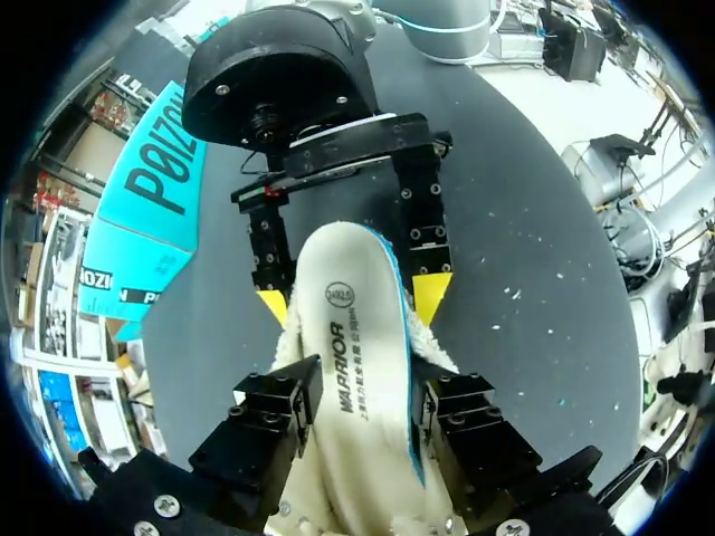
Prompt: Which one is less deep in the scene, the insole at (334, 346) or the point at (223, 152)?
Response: insole at (334, 346)

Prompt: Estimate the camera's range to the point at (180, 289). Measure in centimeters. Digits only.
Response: 24.4

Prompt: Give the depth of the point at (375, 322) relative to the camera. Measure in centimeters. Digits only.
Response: 10.4

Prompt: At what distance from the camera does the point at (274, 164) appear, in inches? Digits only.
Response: 5.0

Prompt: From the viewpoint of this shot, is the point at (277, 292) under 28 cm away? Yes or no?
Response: Yes.

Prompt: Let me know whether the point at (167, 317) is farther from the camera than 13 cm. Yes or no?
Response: Yes.

